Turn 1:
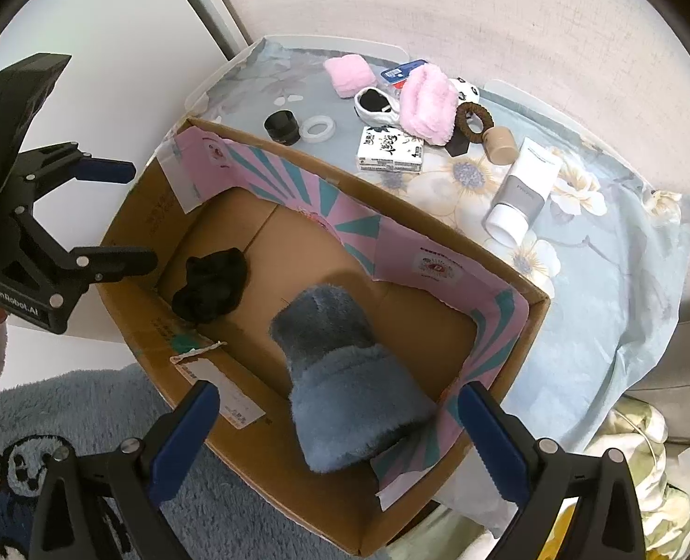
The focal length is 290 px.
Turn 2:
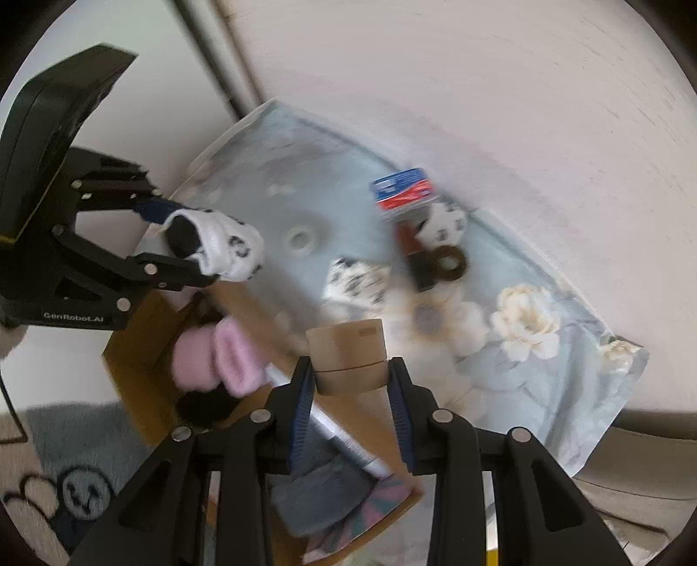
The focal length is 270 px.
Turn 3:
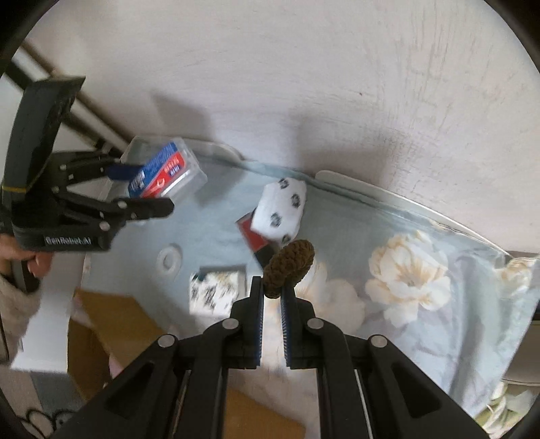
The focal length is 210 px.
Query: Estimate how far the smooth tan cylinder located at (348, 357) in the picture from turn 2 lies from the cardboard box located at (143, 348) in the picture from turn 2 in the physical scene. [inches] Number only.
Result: 10.9
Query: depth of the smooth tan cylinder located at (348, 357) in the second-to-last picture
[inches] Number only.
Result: 4.1
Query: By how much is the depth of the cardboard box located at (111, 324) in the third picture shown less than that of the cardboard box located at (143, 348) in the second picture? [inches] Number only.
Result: 2.9
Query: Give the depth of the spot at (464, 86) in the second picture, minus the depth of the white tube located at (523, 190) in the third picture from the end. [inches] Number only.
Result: -2.6
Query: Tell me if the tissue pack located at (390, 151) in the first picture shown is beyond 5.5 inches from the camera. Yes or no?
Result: Yes
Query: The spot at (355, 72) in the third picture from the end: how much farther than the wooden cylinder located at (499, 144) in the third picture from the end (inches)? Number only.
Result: 1.8
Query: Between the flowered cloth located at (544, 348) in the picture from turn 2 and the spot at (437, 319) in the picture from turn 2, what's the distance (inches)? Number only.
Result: 5.5
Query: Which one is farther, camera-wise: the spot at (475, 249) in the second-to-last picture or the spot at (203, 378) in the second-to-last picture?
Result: spot at (475, 249) in the second-to-last picture
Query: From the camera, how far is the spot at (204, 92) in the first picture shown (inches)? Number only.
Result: 13.5
